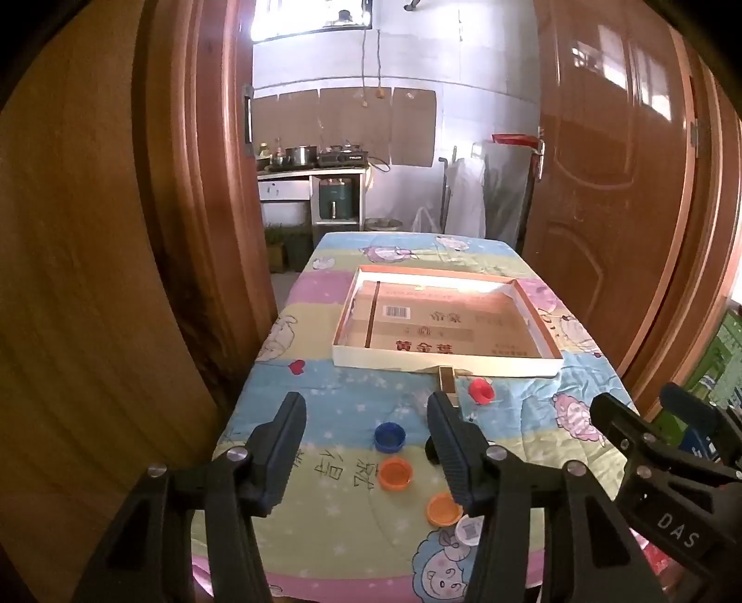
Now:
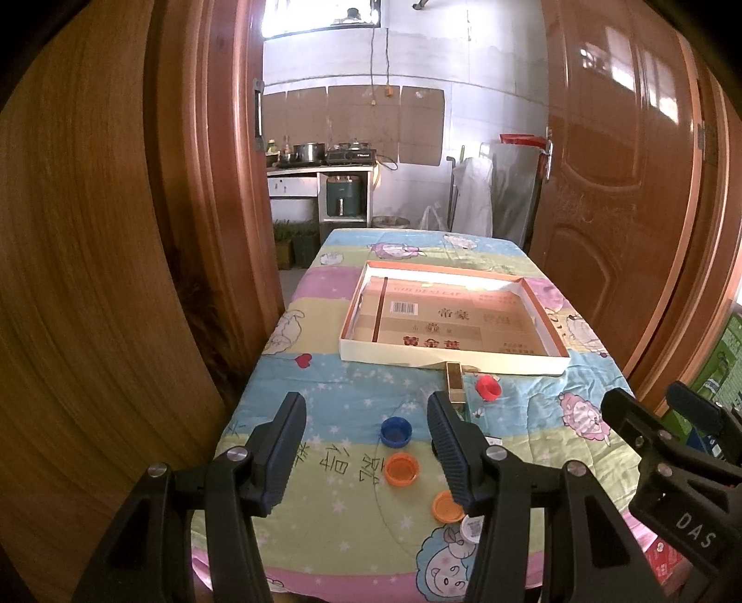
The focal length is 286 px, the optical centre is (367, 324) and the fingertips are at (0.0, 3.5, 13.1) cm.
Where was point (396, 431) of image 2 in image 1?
[389, 435]
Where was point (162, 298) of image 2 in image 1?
[152, 304]
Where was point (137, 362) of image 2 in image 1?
[128, 368]
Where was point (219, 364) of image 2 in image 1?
[211, 370]
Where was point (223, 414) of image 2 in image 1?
[217, 419]
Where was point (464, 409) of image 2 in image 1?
[457, 413]
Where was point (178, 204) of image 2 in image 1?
[168, 210]
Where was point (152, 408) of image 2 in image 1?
[144, 415]
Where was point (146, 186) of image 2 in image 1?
[135, 193]
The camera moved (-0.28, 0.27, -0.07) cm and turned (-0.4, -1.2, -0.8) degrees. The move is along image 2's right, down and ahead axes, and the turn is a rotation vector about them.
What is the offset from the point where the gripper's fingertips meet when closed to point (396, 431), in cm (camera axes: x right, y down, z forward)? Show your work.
Match in image 1: (389, 435)
Lens distortion: small
Without the rotation = (389, 435) rotated by (0.4, 1.2, 0.8) degrees = (393, 433)
Parallax in x = 393 - 396 = -3 px, too small to triangulate
Estimated depth: about 26.4 cm
Right of the camera: about 2.8 cm
Down from the camera: about 10.4 cm
Offset = (right, down, depth) - fingertips = (2.8, 10.4, 26.4) - (0.0, 3.5, 13.1) = (2.8, 6.9, 13.3) cm
Would closing now pinch that exact spot? no
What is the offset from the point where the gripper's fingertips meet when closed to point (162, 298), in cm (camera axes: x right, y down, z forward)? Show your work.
Match in image 1: (152, 304)
Lens distortion: too large to triangulate
Estimated depth: about 18.5 cm
Right of the camera: about -16.5 cm
Down from the camera: about -2.1 cm
Offset = (right, down, depth) - fingertips = (-16.5, -2.1, 18.5) - (0.0, 3.5, 13.1) = (-16.5, -5.6, 5.4) cm
Would closing now pinch that exact spot? no
